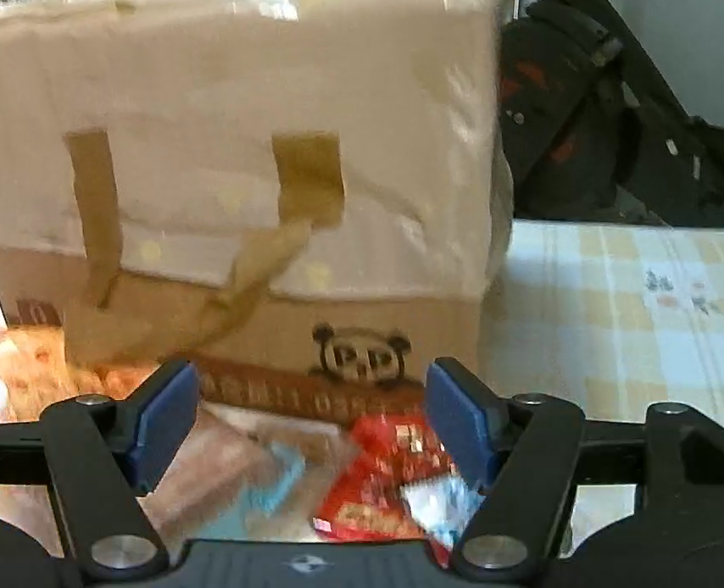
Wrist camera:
Depth to the spot at pixel [532, 282], please.
[a] 1273 millimeters [b] 442 millimeters [c] 750 millimeters [d] 261 millimeters
Answer: b
So which is further, the spot at pixel [153, 114] or the spot at pixel [658, 21]?
[a] the spot at pixel [658, 21] [b] the spot at pixel [153, 114]
Answer: a
Is the spot at pixel [292, 253] in front of the spot at pixel [553, 456], as seen from the camera?
[a] No [b] Yes
Answer: a
Please report the distance between the lens and the spot at pixel [411, 272].
[a] 1073 millimeters [b] 423 millimeters [c] 266 millimeters [d] 674 millimeters
Answer: c
